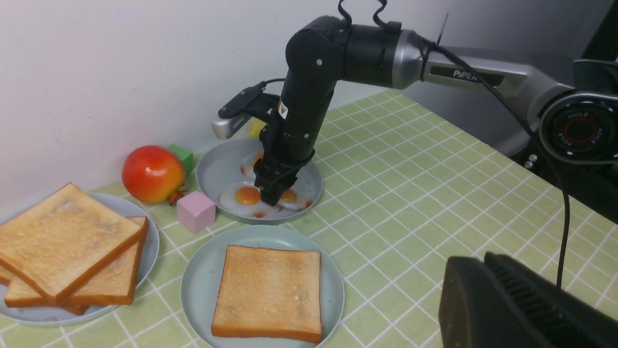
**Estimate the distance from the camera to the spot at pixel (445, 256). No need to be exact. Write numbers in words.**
Sixty-five centimetres.

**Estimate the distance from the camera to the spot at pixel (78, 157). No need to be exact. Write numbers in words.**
Fifty-eight centimetres.

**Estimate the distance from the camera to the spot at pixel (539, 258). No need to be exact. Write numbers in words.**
Sixty-seven centimetres.

